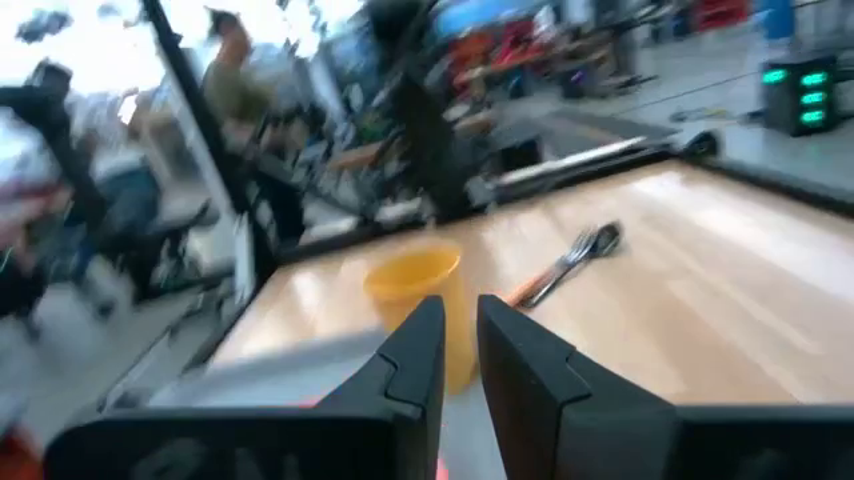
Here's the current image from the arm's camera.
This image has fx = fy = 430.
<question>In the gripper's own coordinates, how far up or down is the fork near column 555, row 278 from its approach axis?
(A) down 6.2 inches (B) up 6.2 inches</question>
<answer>(A) down 6.2 inches</answer>
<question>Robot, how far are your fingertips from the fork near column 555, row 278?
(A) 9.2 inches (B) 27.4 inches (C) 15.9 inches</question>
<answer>(C) 15.9 inches</answer>
